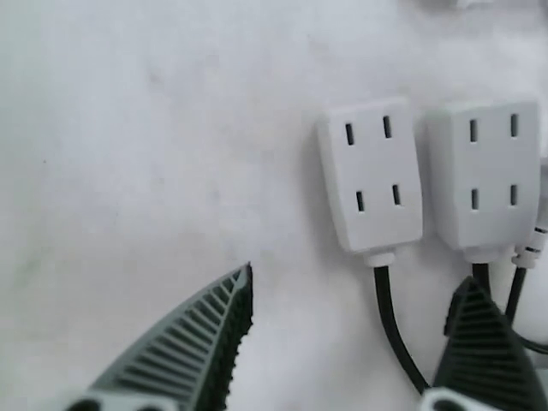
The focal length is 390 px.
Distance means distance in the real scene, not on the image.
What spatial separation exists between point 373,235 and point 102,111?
10.9 centimetres

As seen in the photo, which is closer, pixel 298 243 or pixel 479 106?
pixel 479 106

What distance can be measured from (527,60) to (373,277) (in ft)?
0.312

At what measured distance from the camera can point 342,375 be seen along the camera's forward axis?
15.6 centimetres

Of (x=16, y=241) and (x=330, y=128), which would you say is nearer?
(x=330, y=128)

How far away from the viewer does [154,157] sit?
14.7 centimetres

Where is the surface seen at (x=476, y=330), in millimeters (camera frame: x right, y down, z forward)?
(51, 31, 97)

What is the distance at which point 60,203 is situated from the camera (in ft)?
0.496

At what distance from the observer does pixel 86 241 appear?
0.153 metres

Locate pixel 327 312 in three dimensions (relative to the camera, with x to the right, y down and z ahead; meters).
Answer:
(0.021, 0.042, 0.153)

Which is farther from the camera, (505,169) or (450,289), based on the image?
(450,289)

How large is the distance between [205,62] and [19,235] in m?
0.100

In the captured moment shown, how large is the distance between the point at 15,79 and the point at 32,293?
0.275ft

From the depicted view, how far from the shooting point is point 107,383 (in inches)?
3.22

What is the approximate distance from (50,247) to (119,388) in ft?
0.312

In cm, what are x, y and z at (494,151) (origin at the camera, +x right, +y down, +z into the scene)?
(7.1, -1.7, 12.5)

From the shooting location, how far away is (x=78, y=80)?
14.4cm

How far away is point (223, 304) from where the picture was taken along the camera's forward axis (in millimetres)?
107

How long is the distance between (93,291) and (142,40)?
99mm

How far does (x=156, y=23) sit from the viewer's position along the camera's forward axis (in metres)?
0.140

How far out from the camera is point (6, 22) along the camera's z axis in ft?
0.467
